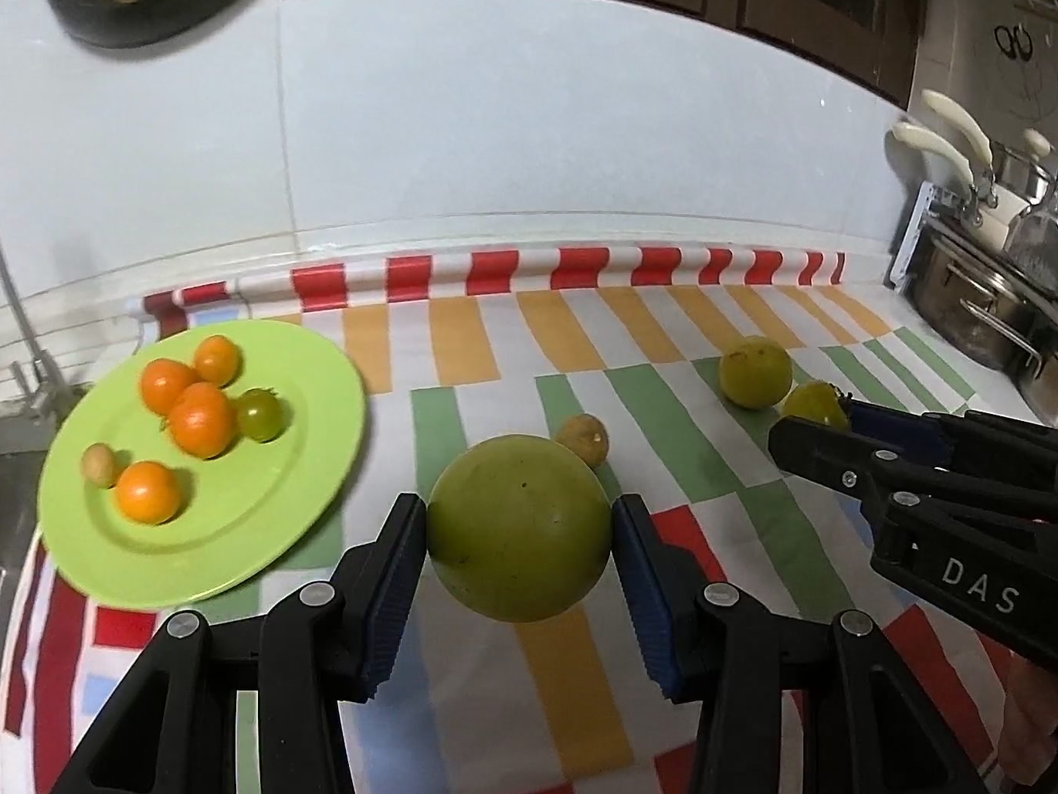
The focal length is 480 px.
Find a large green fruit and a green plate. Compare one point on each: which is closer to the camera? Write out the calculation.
Large green fruit: at (520, 527), depth ≈ 9.9 cm
Green plate: at (293, 477), depth ≈ 21.3 cm
Compare the depths: 9.9 < 21.3
Answer: large green fruit
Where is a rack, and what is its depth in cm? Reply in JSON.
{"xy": [913, 235], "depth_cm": 44.6}
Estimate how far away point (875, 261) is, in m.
0.489
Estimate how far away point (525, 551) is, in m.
0.098
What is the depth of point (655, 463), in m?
0.251
